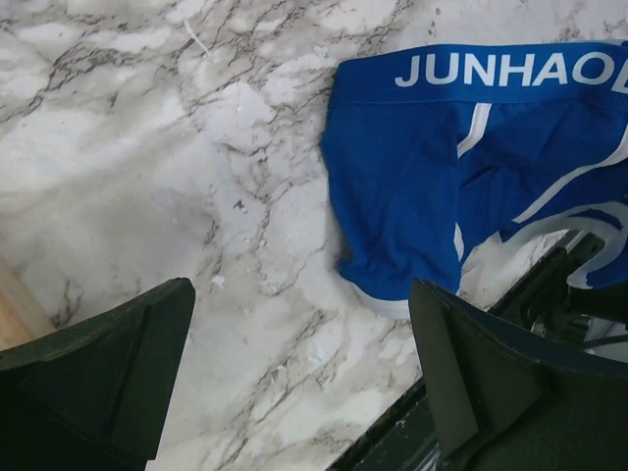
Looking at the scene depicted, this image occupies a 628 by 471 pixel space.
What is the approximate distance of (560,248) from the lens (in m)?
0.452

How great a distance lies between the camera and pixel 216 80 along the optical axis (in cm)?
21.6

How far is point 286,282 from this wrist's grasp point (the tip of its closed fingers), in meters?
0.107

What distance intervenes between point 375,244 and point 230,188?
10.2 centimetres

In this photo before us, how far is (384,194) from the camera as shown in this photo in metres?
0.248

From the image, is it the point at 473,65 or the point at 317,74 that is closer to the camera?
the point at 473,65

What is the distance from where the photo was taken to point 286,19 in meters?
0.234

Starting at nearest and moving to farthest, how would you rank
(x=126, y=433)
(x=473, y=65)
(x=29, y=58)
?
(x=126, y=433)
(x=29, y=58)
(x=473, y=65)

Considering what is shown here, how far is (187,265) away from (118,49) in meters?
0.116

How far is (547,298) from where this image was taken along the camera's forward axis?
428 millimetres

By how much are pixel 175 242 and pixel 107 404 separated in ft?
0.443

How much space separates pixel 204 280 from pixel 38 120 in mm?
112

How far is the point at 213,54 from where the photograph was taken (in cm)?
21.3

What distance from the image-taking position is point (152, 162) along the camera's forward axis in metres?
0.203

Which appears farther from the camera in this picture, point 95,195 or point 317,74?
point 317,74

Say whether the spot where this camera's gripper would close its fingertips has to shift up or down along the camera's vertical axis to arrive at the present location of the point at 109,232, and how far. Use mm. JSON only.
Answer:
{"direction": "up", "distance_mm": 23}

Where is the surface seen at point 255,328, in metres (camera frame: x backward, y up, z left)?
(-0.247, -0.056, 0.040)

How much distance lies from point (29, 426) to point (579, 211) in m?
0.326

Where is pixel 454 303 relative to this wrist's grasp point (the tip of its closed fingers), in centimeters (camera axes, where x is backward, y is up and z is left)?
(3.7, 0.0, -4.7)

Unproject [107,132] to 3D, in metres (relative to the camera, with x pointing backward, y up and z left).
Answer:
(-0.190, 0.054, 0.105)

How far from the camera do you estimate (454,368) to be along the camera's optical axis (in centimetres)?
10.1

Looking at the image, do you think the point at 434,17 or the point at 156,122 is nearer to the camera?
the point at 156,122

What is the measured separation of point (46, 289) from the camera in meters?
0.184

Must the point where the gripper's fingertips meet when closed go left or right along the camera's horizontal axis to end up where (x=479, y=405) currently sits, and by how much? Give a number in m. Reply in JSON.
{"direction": "right", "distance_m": 0.043}

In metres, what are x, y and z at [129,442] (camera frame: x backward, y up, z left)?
(-0.098, -0.052, 0.048)

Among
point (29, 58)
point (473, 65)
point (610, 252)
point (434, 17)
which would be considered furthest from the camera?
point (434, 17)
